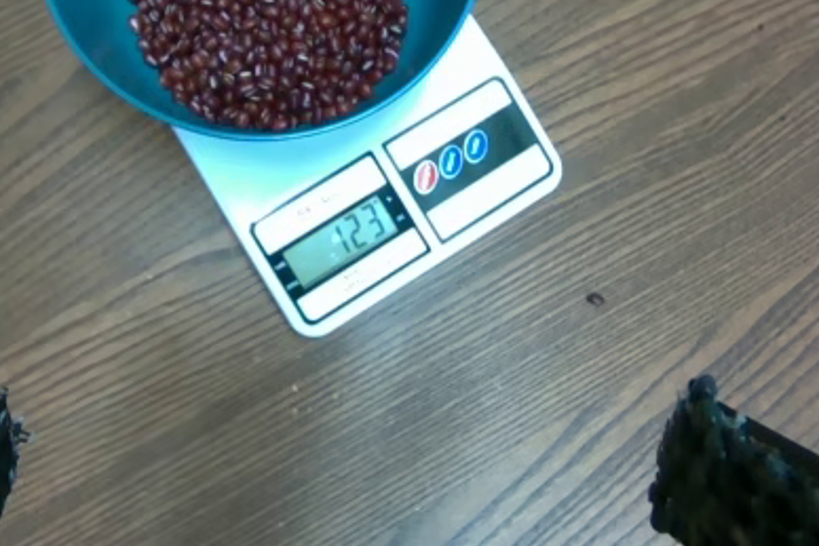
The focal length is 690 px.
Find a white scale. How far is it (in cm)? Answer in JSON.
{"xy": [357, 203], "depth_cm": 32.2}
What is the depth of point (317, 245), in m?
0.319
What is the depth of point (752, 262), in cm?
34.9
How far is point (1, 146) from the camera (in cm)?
33.7
